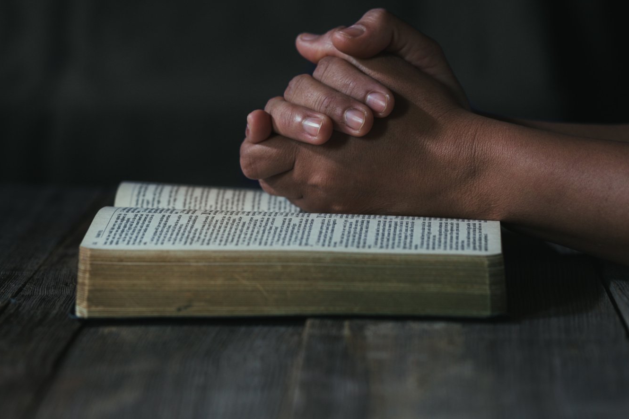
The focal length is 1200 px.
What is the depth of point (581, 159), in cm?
56.1
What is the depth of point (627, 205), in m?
0.549
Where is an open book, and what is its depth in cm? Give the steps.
Location: (278, 257)
Edges: (82, 251), (501, 267)
Apparent size = sqrt((501 - 82)^2 + (267 - 251)^2) = 419 px
Physical size ≈ 18.2 cm
Depth = focal length * physical size / apparent size = 1200 * 18.2 / 419 = 52.1 cm
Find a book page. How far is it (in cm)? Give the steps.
Location: (287, 233)
Edges: (88, 230), (500, 237)
Apparent size = sqrt((500 - 88)^2 + (237 - 230)^2) = 412 px
Physical size ≈ 18.6 cm
Depth = focal length * physical size / apparent size = 1200 * 18.6 / 412 = 54.2 cm
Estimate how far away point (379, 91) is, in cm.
60.0
